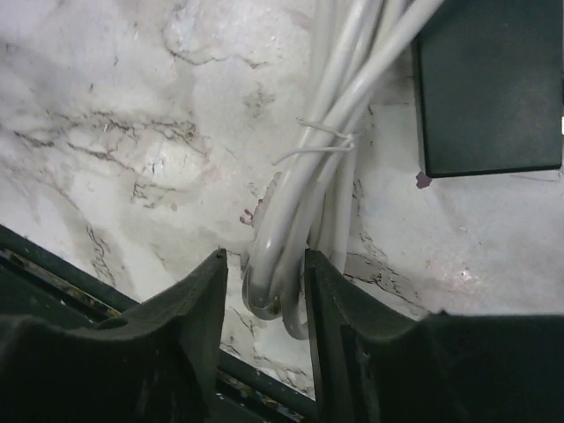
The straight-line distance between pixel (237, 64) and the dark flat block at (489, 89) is 111 mm.
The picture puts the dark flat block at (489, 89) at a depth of 118 mm.
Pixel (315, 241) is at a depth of 151 mm.
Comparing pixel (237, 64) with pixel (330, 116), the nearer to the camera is pixel (330, 116).
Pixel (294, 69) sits 163 mm from the camera.
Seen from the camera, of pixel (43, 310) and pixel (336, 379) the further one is pixel (43, 310).
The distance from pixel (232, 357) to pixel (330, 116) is 161 mm.
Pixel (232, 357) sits 211 mm from the camera.
